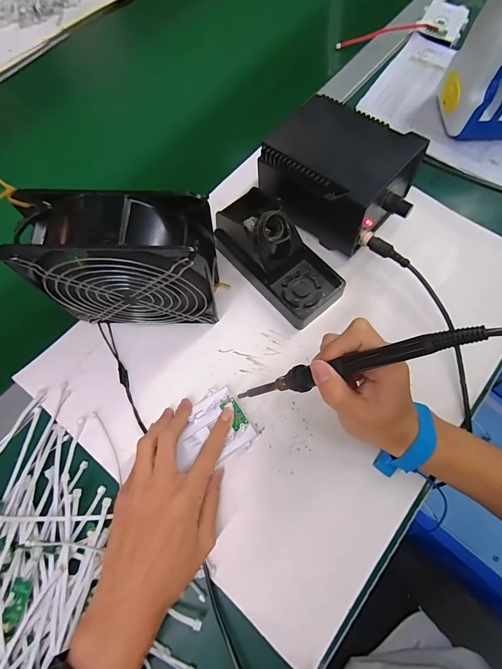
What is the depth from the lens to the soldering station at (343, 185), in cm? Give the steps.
Opposite edges: (261, 145), (411, 208)
Real span across the view ≈ 18.8 cm
Span in the image = √((411 - 261)² + (208 - 145)²) = 163 px
Focal length ≈ 330 px
Depth = focal length × real span / span in the image = 330 × 18.8 / 163 = 38.1 cm
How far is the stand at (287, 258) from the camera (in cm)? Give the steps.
Opposite edges: (230, 204), (322, 313)
Real span across the view ≈ 15.4 cm
Span in the image = √((322 - 230)² + (313 - 204)²) = 143 px
Depth = focal length × real span / span in the image = 330 × 15.4 / 143 = 35.5 cm
